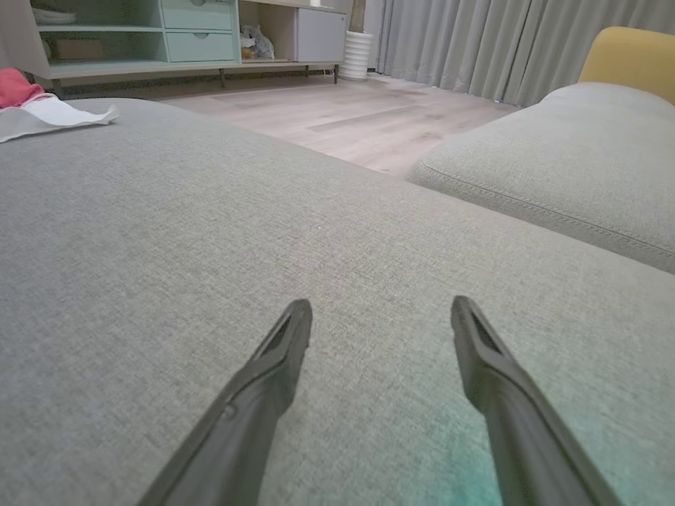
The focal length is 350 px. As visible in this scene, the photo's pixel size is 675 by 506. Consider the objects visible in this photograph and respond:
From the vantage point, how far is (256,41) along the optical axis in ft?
8.058

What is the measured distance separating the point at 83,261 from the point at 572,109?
989 mm

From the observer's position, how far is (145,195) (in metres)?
0.235

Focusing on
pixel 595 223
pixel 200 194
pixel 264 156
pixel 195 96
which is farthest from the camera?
pixel 195 96

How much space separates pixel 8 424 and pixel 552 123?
79.2 centimetres

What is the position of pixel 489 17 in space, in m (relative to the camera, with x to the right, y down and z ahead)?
(1.311, -2.038, 2.976)

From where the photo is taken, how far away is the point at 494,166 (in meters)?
0.448

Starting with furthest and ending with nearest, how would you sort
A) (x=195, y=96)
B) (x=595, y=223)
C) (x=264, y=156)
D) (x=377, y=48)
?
1. (x=377, y=48)
2. (x=195, y=96)
3. (x=595, y=223)
4. (x=264, y=156)

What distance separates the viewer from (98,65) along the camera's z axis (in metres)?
1.797

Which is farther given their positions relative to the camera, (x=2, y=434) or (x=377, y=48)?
(x=377, y=48)

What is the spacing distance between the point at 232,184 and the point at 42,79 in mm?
2201

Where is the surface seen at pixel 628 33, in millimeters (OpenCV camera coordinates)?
(1728, -1321, 1919)

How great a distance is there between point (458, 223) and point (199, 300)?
18.2 cm

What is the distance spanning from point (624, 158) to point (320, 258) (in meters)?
0.525

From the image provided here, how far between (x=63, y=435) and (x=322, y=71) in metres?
3.543

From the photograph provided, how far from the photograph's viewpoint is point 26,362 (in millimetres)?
125

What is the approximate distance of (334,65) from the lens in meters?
2.948

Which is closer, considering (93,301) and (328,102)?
(93,301)

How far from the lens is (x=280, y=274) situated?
0.570 feet

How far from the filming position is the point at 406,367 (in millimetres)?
125

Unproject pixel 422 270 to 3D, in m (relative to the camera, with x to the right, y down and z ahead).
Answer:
(0.047, 0.010, 0.190)

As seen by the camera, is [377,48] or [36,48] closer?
[36,48]

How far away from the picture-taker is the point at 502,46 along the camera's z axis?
299.2 centimetres
